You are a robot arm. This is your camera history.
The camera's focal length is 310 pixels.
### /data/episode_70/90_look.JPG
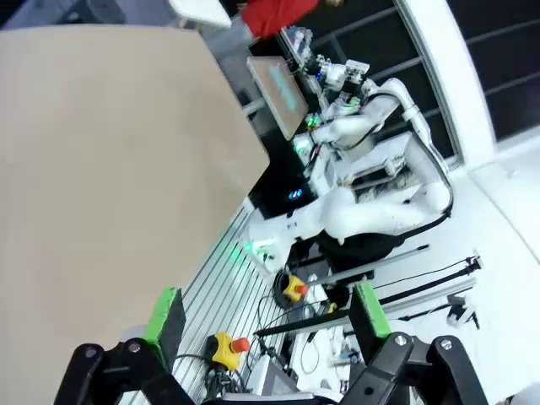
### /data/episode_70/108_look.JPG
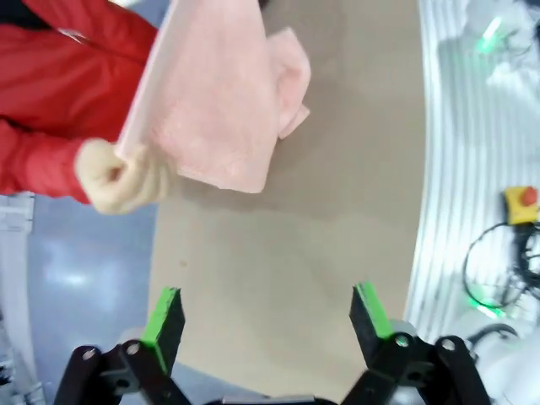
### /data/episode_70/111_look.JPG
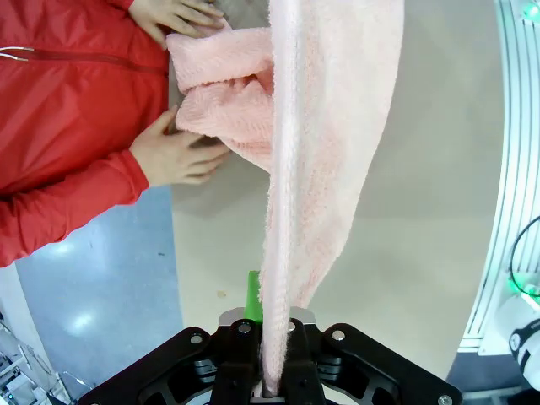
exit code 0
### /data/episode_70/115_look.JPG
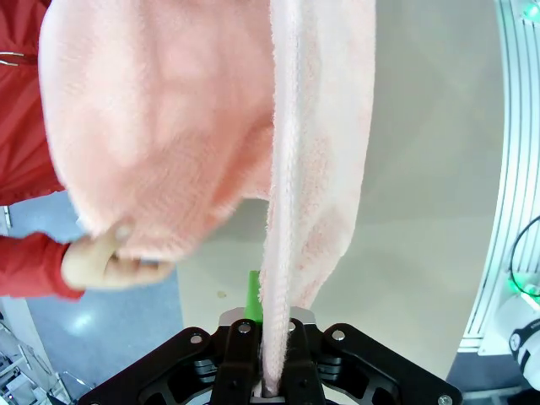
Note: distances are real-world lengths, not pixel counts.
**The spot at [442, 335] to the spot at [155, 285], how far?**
Somewhere around 1699 millimeters.

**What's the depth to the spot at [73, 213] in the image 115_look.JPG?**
Maybe 1891 millimeters.

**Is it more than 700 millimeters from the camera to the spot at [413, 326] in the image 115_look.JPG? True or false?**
False

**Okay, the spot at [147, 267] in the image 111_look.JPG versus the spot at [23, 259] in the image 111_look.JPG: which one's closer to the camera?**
That's the spot at [147, 267] in the image 111_look.JPG.

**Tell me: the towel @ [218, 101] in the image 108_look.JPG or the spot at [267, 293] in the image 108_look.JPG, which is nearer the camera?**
The towel @ [218, 101] in the image 108_look.JPG is the nearer one.

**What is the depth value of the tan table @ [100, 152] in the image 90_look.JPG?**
Roughly 482 millimeters.

